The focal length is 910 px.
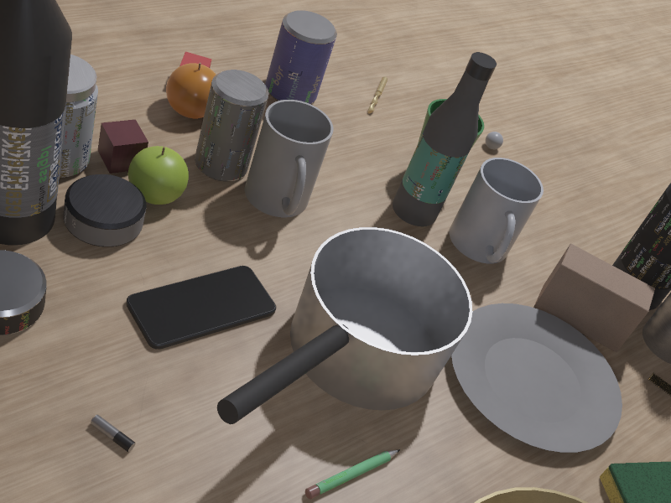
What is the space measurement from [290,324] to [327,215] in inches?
7.44

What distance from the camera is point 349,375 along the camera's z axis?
88.7 centimetres

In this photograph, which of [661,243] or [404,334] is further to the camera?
[661,243]

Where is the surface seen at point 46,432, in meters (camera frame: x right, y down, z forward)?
(-0.254, 0.160, 0.801)

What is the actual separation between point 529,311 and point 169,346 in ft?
1.396

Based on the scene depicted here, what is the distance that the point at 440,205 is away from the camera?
3.707 ft

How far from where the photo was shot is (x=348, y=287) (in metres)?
1.026

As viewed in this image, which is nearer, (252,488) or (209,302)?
(252,488)

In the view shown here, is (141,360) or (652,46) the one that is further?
(652,46)

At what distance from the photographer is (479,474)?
0.900 metres

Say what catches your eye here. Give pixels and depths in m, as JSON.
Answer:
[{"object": "pot", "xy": [380, 308], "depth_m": 1.016}, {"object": "block", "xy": [120, 144], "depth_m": 1.030}]

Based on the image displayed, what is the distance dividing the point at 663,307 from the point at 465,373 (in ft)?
0.928

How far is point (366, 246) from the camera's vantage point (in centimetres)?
98.3

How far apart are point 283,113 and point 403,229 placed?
208mm

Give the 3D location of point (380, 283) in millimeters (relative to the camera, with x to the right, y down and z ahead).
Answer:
(50, 36, 1023)

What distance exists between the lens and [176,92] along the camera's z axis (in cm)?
112.5

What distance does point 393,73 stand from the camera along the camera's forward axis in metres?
1.380

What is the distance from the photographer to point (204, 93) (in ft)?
3.692
